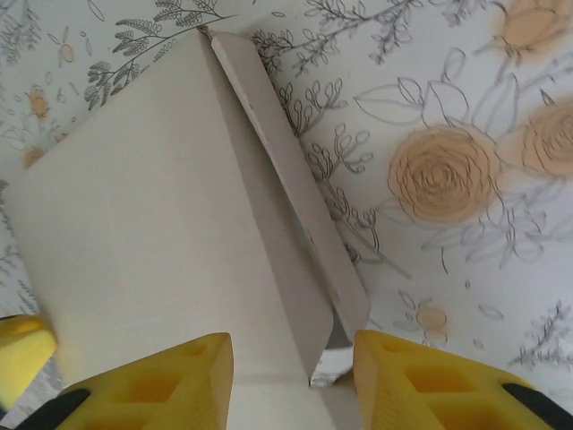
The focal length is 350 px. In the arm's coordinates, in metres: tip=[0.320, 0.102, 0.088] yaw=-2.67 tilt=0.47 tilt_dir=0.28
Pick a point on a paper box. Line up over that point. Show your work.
Paper box: at (159, 223)
Where the gripper would land: (366, 240)
Error right in the image ≈ -0.077 m
Error up in the image ≈ 0.012 m
Image right, in the arm's axes = (cos(yaw), sin(yaw)) = (cos(-2.67), sin(-2.67)) = (-0.891, -0.454)
Image up, in the arm's axes = (-sin(yaw), cos(yaw)) = (0.454, -0.891)
Move = error right × image right + error up × image up = -0.077 × (-0.891, -0.454) + 0.012 × (0.454, -0.891) = (0.074, 0.024) m
New position = tip + move = (0.320, 0.102) + (0.074, 0.024) = (0.394, 0.126) m
Length of the move = √(0.074² + 0.024²) = 0.078 m
Lined up before the move (within 0.02 m)? 0.078 ≥ 0.02, so no
